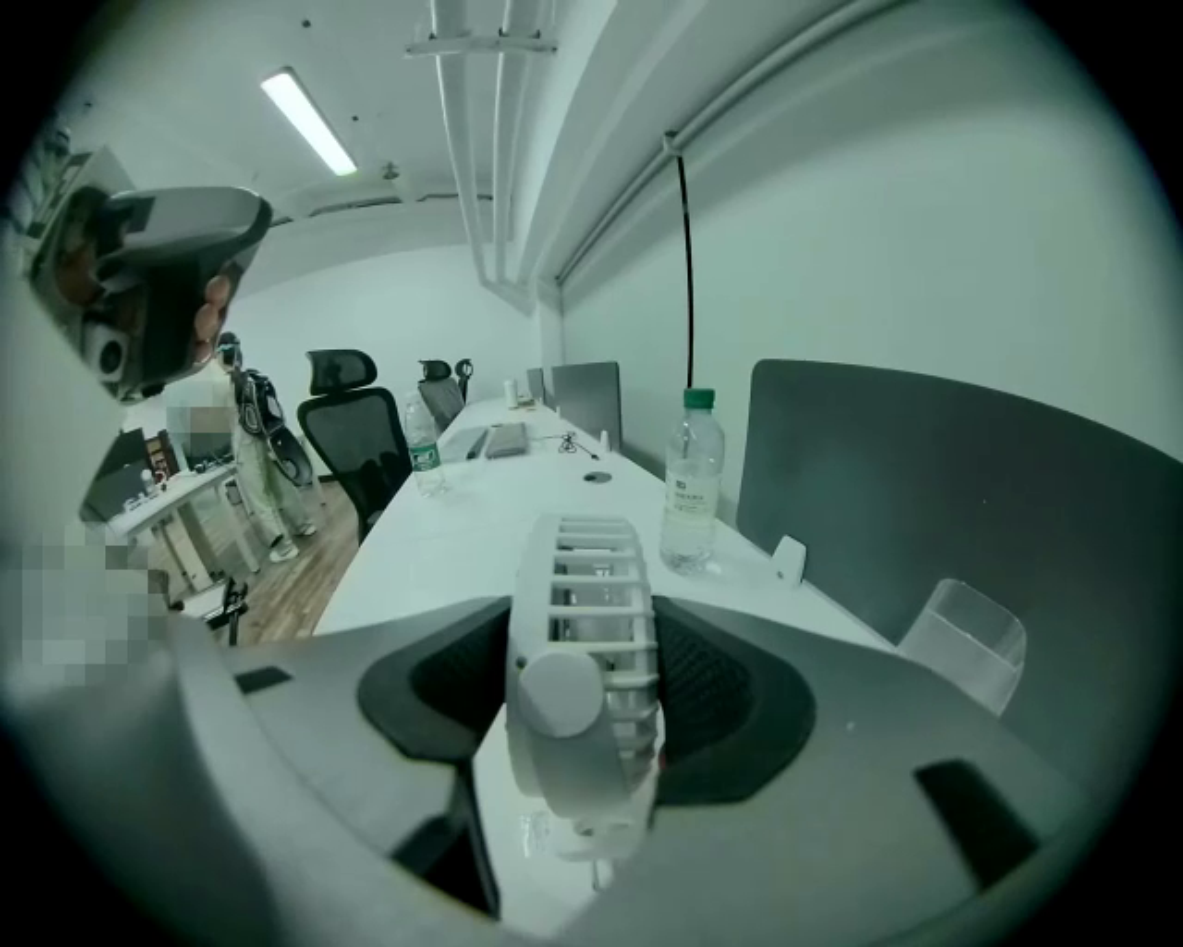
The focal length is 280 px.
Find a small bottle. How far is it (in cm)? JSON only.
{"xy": [695, 442], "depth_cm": 27.6}
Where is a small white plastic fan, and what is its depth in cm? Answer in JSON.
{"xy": [581, 659], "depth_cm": 6.8}
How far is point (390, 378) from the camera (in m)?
2.667
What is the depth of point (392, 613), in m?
0.270
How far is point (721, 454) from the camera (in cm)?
28.3
